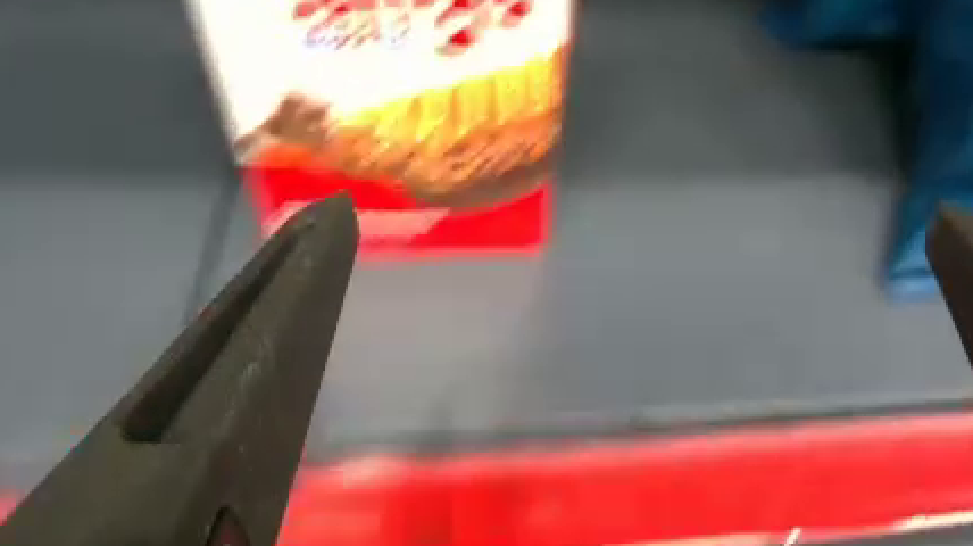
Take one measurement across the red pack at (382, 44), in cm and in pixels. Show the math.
Physical size: about 10.8 cm
Endpoints: (201, 44), (569, 44)
Apparent size = 569 - 201 = 368 px
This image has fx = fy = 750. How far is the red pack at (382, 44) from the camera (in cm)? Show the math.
Depth = focal length * physical size / apparent size = 750 * 10.8 / 368 = 22.0 cm
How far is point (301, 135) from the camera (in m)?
0.237
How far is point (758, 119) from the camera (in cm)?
37.9
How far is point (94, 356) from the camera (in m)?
0.230
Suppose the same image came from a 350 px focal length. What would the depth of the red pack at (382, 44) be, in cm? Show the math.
Depth = focal length * physical size / apparent size = 350 * 10.8 / 368 = 10.3 cm
